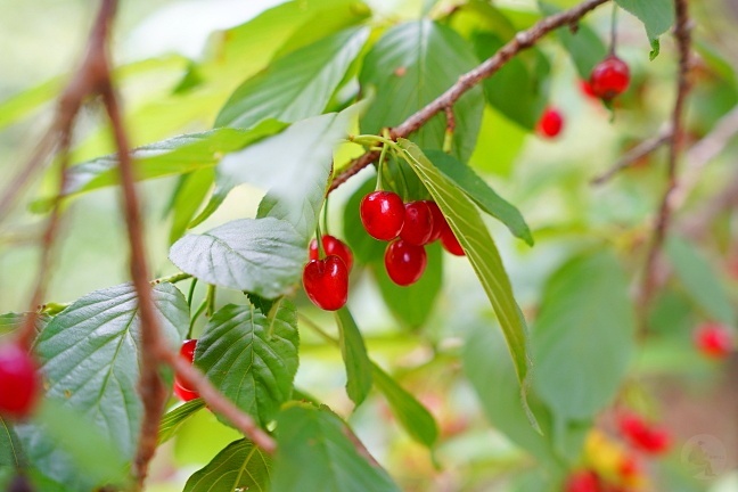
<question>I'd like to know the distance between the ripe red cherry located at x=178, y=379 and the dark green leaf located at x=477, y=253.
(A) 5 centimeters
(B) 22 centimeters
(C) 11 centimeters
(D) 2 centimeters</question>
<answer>C</answer>
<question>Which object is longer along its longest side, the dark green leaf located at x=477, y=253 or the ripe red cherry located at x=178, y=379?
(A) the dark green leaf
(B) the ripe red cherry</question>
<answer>A</answer>
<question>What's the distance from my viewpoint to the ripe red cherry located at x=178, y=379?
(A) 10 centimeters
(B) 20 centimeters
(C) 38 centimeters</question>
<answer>C</answer>
